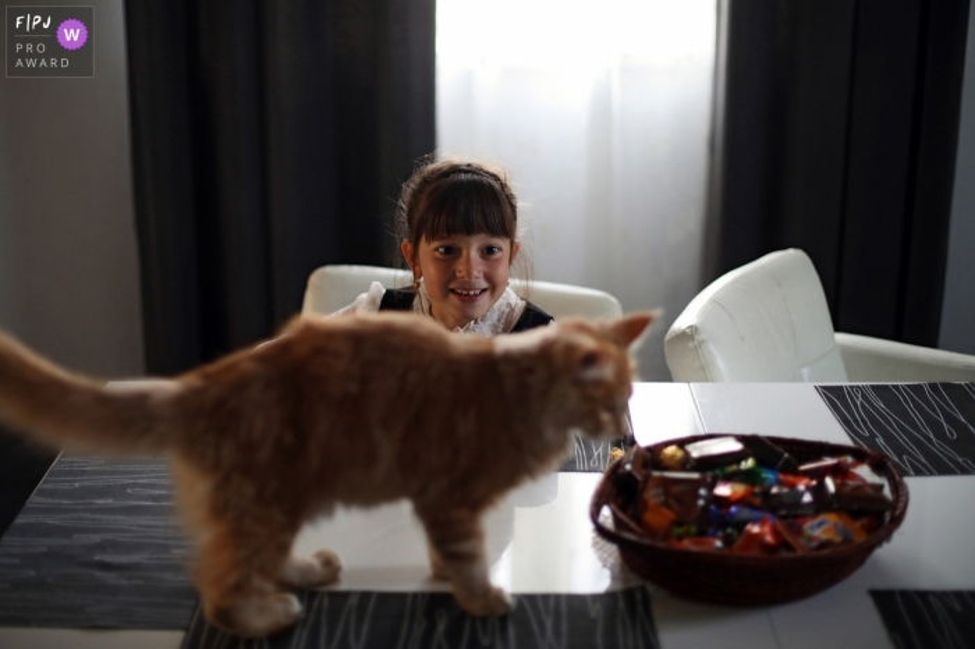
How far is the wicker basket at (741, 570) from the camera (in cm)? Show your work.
Edges: (602, 538), (909, 490)
Actual size ≈ 28.0 cm
Apparent size = √((909 − 602)² + (538 − 490)²) = 311 px
Focal length ≈ 840 px
Depth = focal length × actual size ÷ apparent size = 840 × 28.0 ÷ 311 = 75.6 cm
